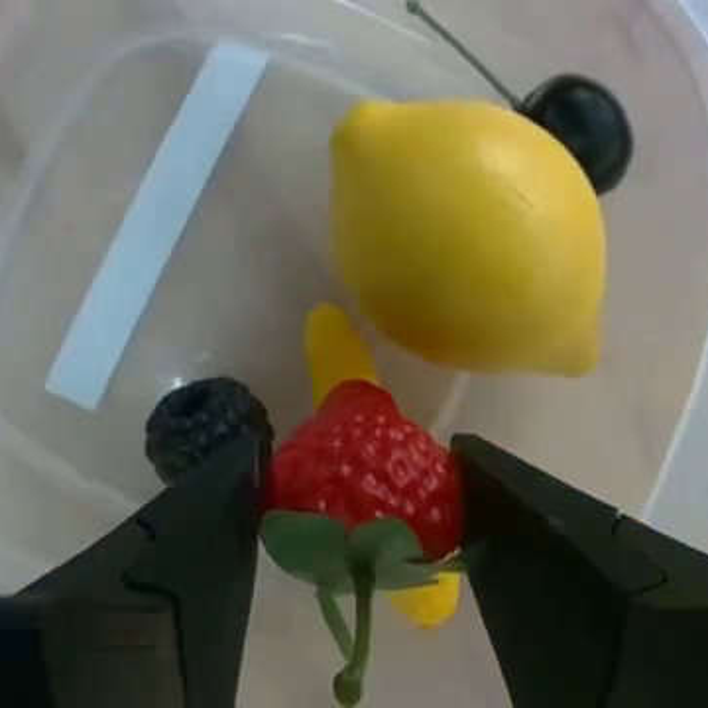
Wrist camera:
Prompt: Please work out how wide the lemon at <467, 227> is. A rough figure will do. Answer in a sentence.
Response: The lemon at <467, 227> has a width of 4 centimeters.

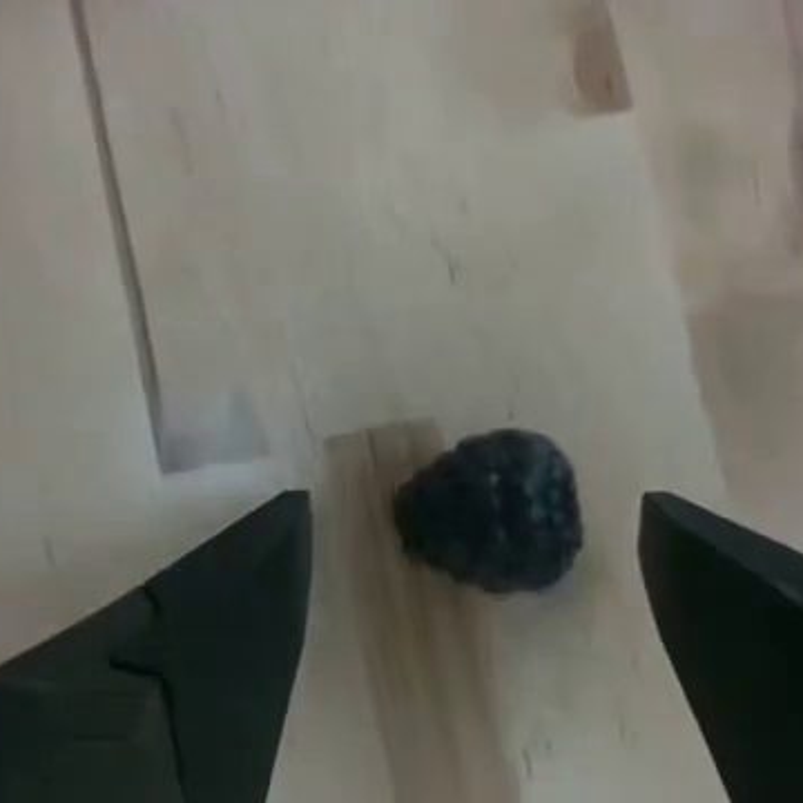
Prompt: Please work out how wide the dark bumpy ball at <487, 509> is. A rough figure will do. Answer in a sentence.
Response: The dark bumpy ball at <487, 509> has a width of 3 centimeters.

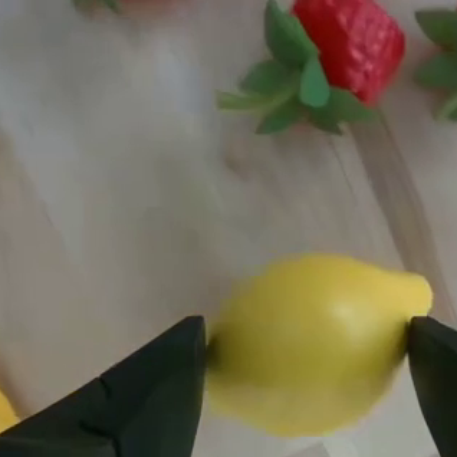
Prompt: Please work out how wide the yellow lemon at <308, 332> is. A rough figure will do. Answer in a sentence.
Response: The yellow lemon at <308, 332> has a width of 4 centimeters.

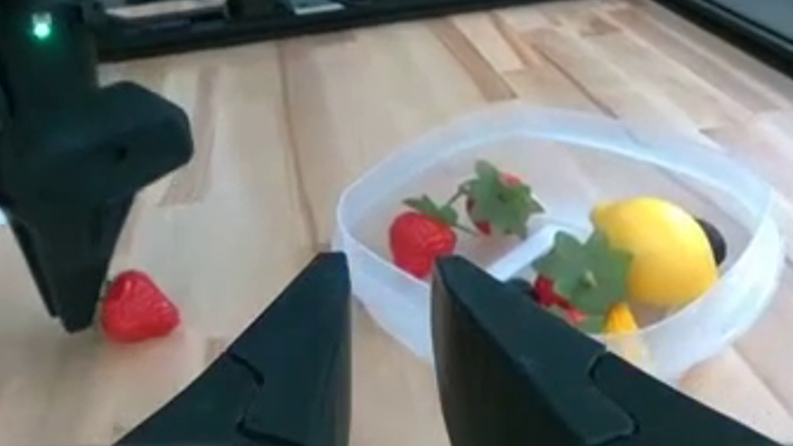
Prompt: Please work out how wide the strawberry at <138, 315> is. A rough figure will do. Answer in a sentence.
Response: The strawberry at <138, 315> has a width of 3 centimeters.

